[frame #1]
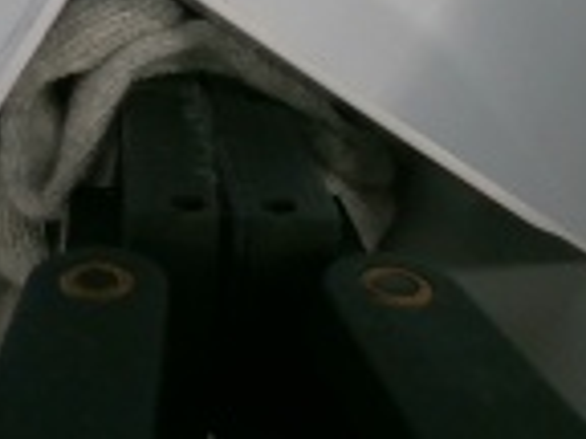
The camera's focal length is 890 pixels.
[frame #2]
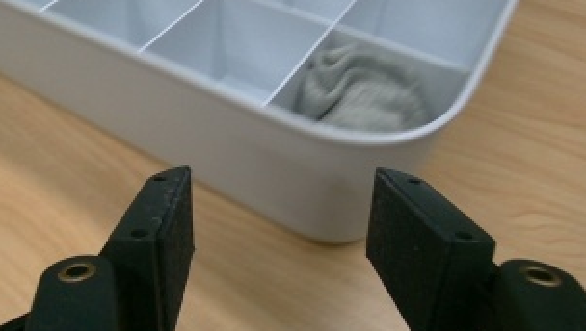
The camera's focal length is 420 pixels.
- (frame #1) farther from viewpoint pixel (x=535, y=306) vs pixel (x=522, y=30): pixel (x=522, y=30)
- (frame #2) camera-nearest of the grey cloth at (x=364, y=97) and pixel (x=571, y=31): the grey cloth at (x=364, y=97)
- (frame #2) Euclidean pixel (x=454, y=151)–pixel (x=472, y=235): 6.2in
